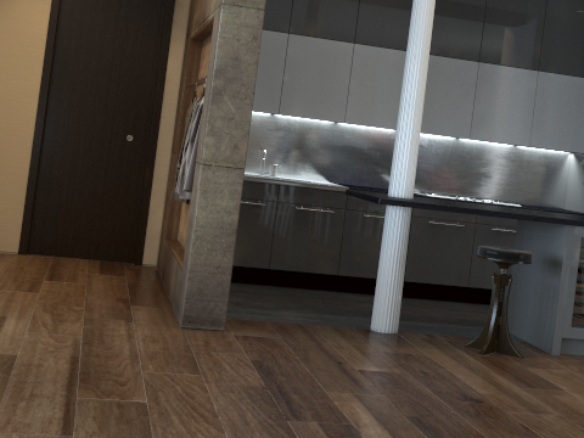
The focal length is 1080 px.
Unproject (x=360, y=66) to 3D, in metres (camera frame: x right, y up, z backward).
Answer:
(0.62, 1.37, -9.63)

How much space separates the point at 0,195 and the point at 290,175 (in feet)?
8.23

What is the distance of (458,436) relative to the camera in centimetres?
490

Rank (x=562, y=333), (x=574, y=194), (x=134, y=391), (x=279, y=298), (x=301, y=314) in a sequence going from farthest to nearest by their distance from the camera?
(x=574, y=194)
(x=279, y=298)
(x=301, y=314)
(x=562, y=333)
(x=134, y=391)

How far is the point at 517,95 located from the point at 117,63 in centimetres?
366

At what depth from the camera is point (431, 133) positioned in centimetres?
979

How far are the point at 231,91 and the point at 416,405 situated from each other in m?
2.41

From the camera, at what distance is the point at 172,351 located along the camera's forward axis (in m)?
6.13

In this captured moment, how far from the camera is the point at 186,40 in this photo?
943cm

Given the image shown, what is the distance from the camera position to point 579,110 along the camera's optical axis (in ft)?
32.9

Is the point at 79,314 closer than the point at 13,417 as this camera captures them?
No

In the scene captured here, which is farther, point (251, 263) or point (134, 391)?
point (251, 263)

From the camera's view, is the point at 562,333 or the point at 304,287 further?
the point at 304,287

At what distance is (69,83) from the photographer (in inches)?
376

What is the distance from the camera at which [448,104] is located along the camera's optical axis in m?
9.80

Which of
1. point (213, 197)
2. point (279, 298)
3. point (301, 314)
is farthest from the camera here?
point (279, 298)

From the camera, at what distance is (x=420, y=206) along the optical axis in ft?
23.1

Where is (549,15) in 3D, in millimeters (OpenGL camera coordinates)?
(2420, 1916, -9897)

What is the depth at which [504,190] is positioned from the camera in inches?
408

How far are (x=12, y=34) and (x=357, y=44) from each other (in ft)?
9.70

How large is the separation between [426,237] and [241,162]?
306 centimetres

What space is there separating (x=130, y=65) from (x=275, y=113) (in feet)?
4.41

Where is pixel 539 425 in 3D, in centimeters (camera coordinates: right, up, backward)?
(121, -100, -527)
